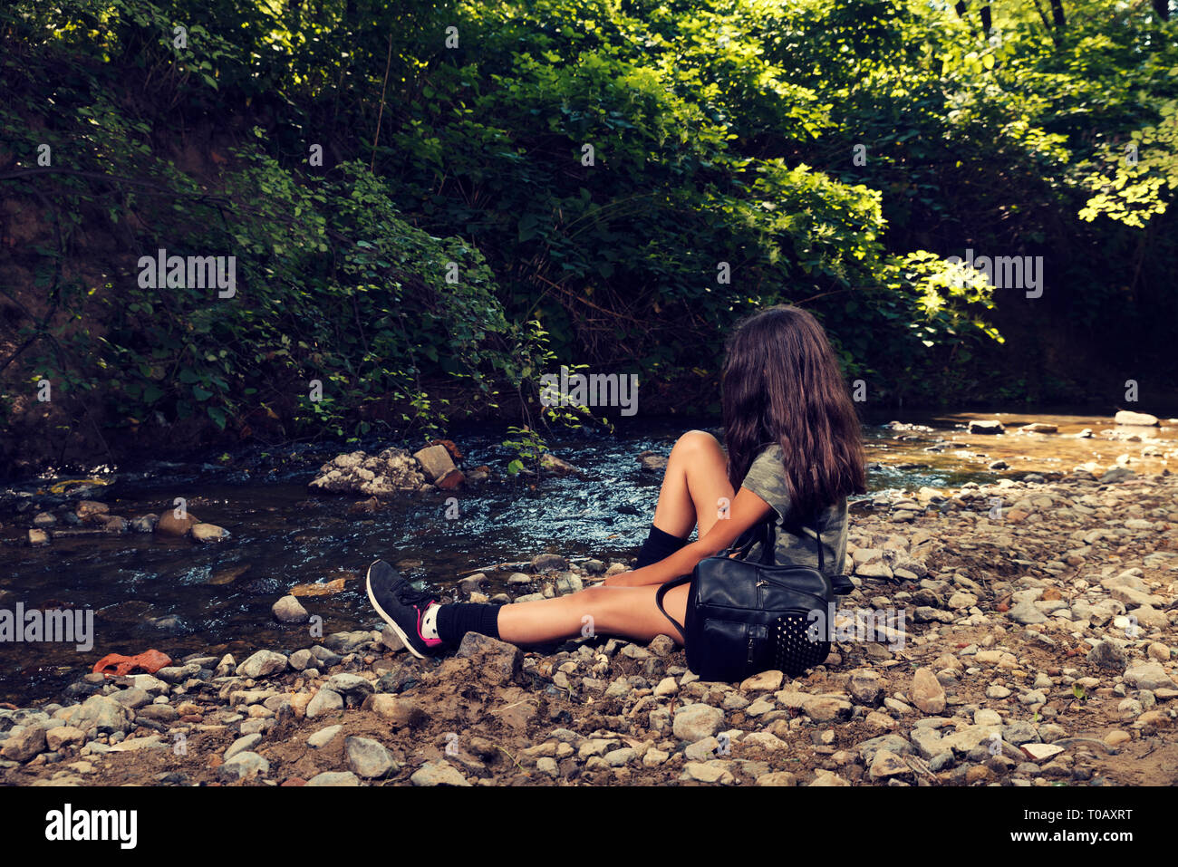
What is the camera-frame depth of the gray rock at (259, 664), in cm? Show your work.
Edge pixels: (236, 671), (287, 658)
True size across the line of sight ~ 24.4 cm
Apparent size = sqrt((287 - 236)**2 + (671 - 658)**2) = 53 px
Focal length ~ 770 px
Depth = focal length * true size / apparent size = 770 * 24.4 / 53 = 354.5 cm
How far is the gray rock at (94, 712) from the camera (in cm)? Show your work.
Edge pixels: (64, 709), (131, 721)
True size across the line of sight ~ 25.1 cm
Apparent size = sqrt((131 - 64)**2 + (721 - 709)**2) = 68 px
Depth = focal length * true size / apparent size = 770 * 25.1 / 68 = 284.2 cm
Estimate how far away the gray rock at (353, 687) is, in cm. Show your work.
Edge pixels: (330, 676), (361, 704)
True size across the line of sight ~ 17.1 cm
Apparent size = sqrt((361 - 330)**2 + (704 - 676)**2) = 42 px
Depth = focal length * true size / apparent size = 770 * 17.1 / 42 = 313.5 cm
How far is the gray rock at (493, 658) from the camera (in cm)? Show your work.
Edge pixels: (458, 649), (520, 670)
True size across the line of sight ~ 27.6 cm
Apparent size = sqrt((520 - 458)**2 + (670 - 649)**2) = 65 px
Depth = focal length * true size / apparent size = 770 * 27.6 / 65 = 327.0 cm
